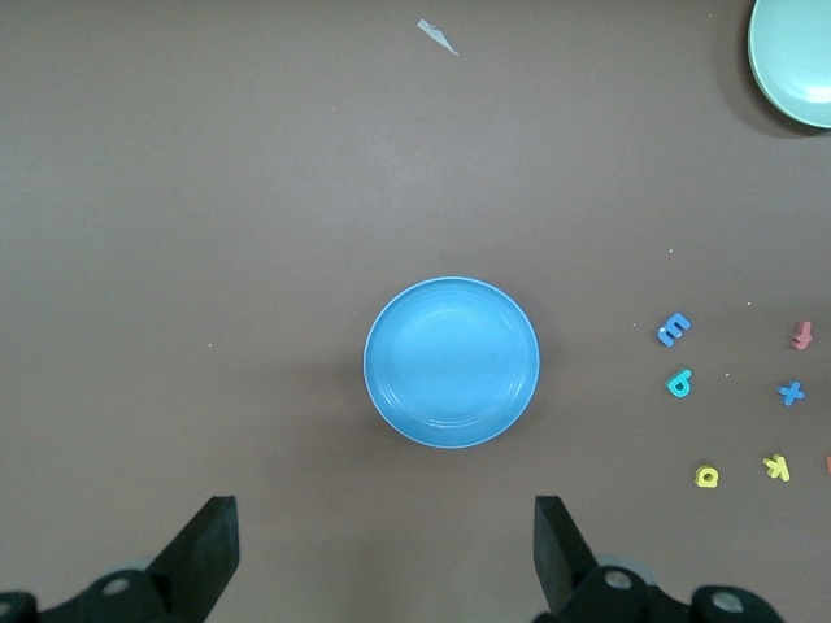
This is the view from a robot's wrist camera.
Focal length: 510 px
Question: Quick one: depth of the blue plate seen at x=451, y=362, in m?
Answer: Approximately 0.582 m.

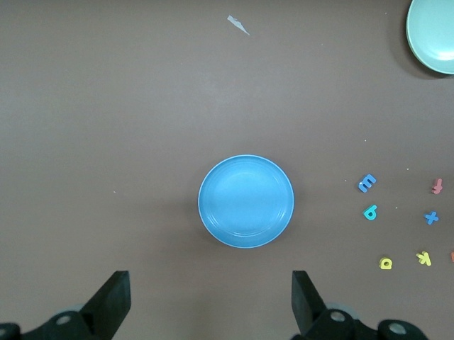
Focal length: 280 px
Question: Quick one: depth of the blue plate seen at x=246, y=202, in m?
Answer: Approximately 0.584 m.

